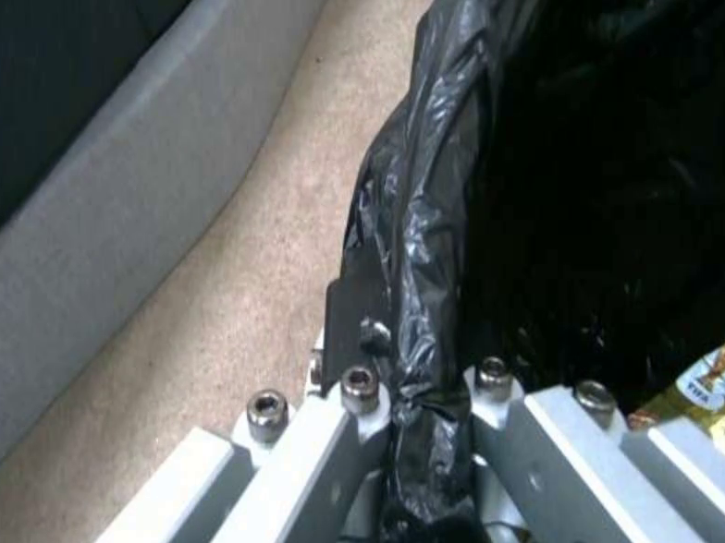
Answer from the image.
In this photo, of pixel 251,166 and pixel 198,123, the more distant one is pixel 251,166.
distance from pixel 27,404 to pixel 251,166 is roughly 37 centimeters
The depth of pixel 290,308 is 53 centimeters.
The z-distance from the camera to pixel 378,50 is 75 centimeters.
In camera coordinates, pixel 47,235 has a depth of 44 centimeters.
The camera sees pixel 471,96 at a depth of 11 centimeters.
